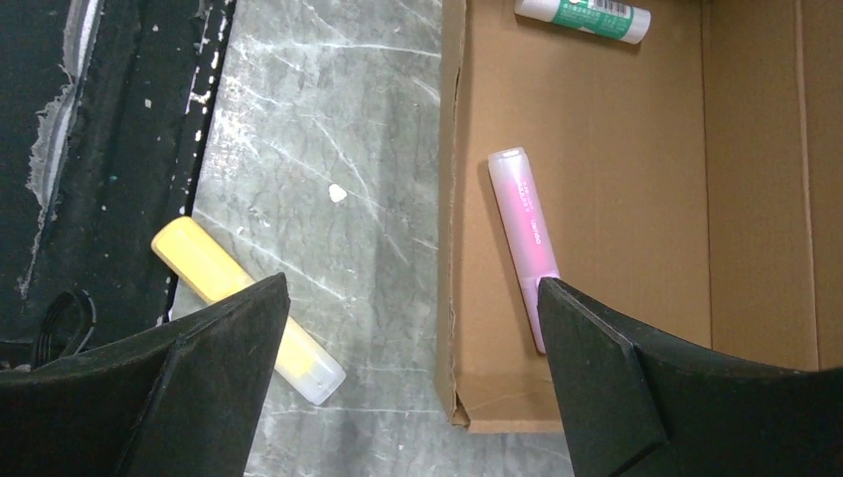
Sweeping your eyes across this photo in one direction, from which side, right or left, should you start so that the yellow highlighter at <185, 247> is seen before the pink highlighter at <510, 173>?
A: left B: right
A
An instruction says 'move ___ from the yellow highlighter at <185, 247> to reach the pink highlighter at <510, 173>' in the camera's view. Which word would make it wrong, right or left?
A: left B: right
A
